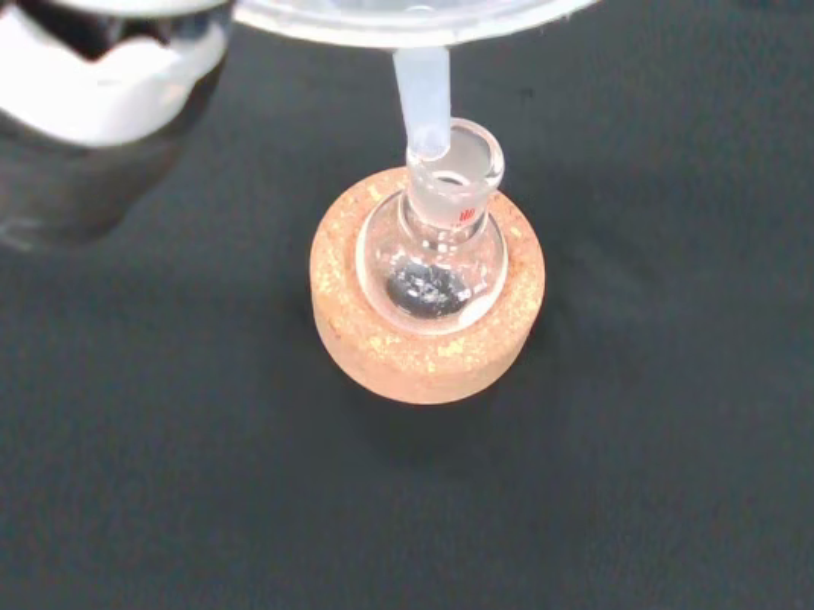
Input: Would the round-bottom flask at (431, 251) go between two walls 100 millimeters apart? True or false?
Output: true
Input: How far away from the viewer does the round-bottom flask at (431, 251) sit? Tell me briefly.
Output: The distance between the lens and the round-bottom flask at (431, 251) is 282 millimeters.
